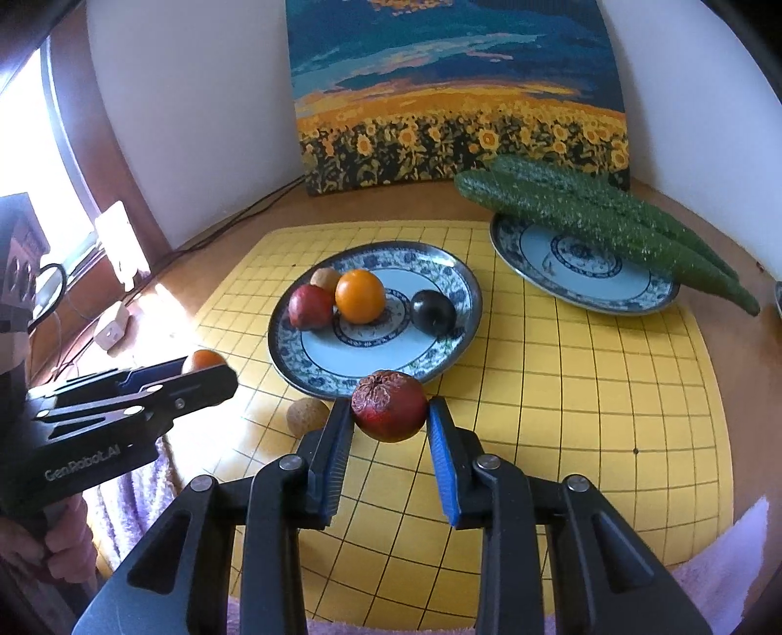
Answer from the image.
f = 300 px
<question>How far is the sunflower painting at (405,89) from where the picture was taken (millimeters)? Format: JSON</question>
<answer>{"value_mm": 313}</answer>
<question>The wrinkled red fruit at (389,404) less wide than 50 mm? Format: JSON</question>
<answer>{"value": true}</answer>
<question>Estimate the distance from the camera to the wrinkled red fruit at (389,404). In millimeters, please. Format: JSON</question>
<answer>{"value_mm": 107}</answer>
